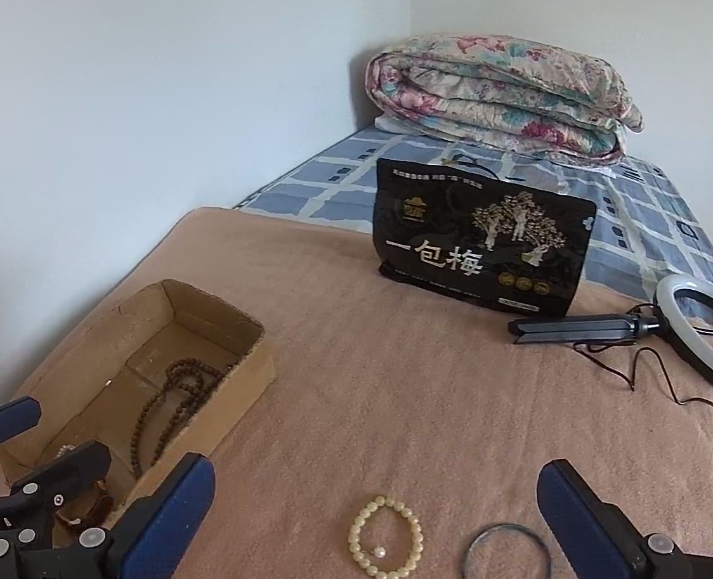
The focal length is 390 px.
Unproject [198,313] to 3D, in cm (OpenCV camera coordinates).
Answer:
(-16.6, 2.2, 38.7)

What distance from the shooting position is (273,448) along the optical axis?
0.989 feet

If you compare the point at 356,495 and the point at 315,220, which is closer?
the point at 356,495

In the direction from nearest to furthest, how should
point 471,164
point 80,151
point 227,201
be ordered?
point 80,151
point 227,201
point 471,164

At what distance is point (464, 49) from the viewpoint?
83.8 centimetres

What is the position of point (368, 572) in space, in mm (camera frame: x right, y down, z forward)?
(7, 191, 215)

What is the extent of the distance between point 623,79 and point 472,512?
1.497 meters

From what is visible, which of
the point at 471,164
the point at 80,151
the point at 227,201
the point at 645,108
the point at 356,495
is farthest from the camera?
the point at 645,108

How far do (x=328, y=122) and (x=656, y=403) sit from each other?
3.074 ft

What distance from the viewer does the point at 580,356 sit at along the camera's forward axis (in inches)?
14.67

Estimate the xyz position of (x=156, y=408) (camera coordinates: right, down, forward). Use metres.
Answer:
(-0.192, 0.107, 0.325)

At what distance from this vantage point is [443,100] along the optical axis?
3.109 ft

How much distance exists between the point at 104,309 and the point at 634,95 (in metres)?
1.637

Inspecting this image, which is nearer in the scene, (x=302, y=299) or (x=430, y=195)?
(x=430, y=195)

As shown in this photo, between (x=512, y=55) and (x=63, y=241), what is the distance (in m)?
1.006

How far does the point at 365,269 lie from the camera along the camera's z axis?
498 millimetres

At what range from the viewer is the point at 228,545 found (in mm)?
233

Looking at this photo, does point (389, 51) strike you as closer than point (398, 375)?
No

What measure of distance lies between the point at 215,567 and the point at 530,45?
3.815 feet

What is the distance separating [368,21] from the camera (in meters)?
0.979

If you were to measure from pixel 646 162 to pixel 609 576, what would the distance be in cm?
154.4

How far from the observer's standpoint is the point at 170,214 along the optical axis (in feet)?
1.910

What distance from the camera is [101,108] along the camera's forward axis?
0.406m
